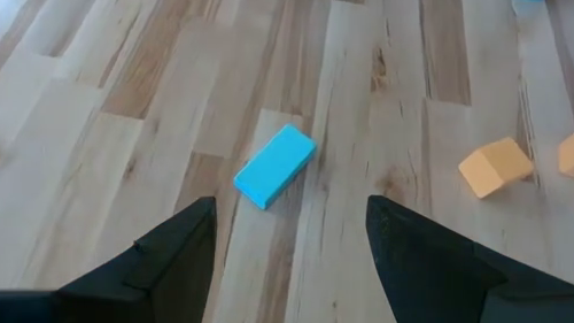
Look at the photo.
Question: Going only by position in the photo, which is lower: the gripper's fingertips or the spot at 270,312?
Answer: The spot at 270,312.

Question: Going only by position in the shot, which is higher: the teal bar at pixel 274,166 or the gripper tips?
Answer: The teal bar at pixel 274,166.

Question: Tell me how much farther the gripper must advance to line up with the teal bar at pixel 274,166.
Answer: Approximately 0.148 m.

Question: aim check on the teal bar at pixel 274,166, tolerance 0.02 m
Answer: nope

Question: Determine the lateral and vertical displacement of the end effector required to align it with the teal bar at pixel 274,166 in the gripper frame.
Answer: Left: 0.002 m and down: 0.045 m.

